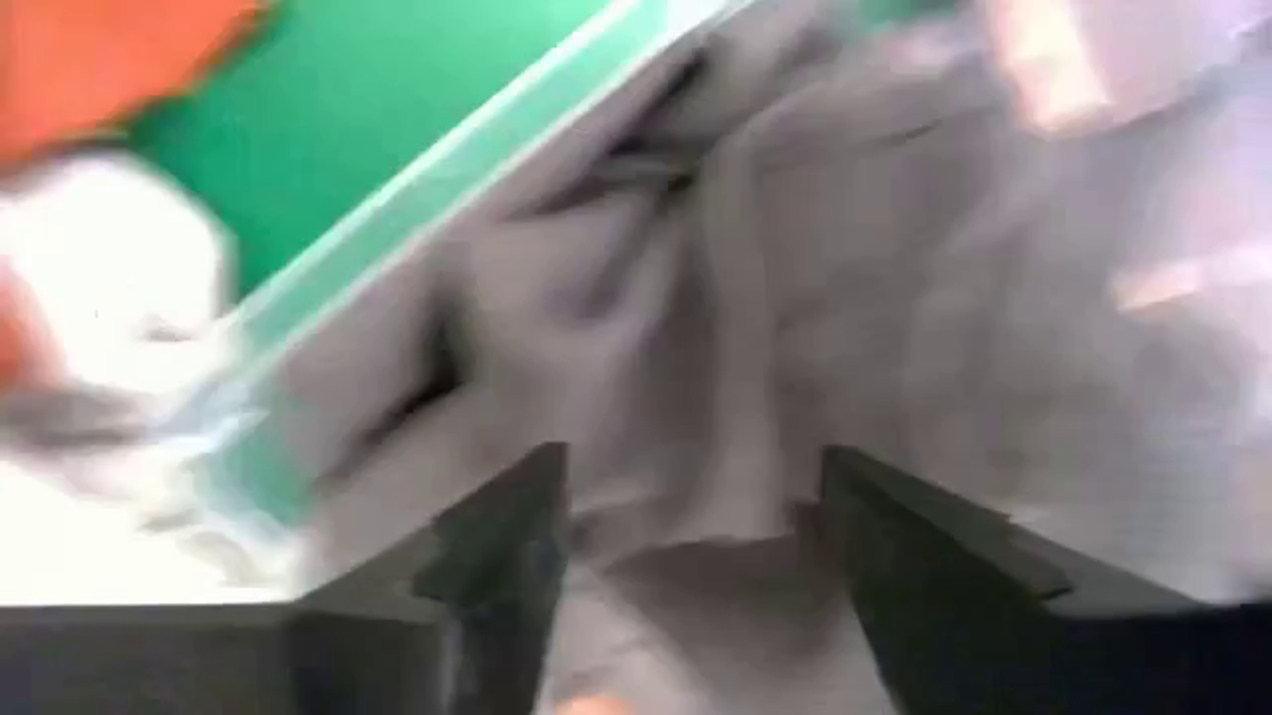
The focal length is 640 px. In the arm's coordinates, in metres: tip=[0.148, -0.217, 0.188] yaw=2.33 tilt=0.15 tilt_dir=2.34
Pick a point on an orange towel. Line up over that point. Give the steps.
Orange towel: pixel (100, 56)
Spot straight below the gripper: (678, 410)
Offset right in the picture ≈ -0.175 m
Offset up in the picture ≈ 0.077 m
Picture right, in the arm's axes = (cos(yaw), sin(yaw)) = (cos(2.33), sin(2.33)) = (-0.688, 0.725)
Picture up, in the arm's axes = (-sin(yaw), cos(yaw)) = (-0.725, -0.688)
Move = offset right × picture right + offset up × picture up = -0.175 × (-0.688, 0.725) + 0.077 × (-0.725, -0.688) = (0.065, -0.180) m
Goal = tip + move = (0.148, -0.217) + (0.065, -0.180) = (0.213, -0.397) m
Length of the move = √(0.065² + (-0.180)²) = 0.191 m
Lined up before the move (within 0.02 m)? 0.191 ≥ 0.02, so no
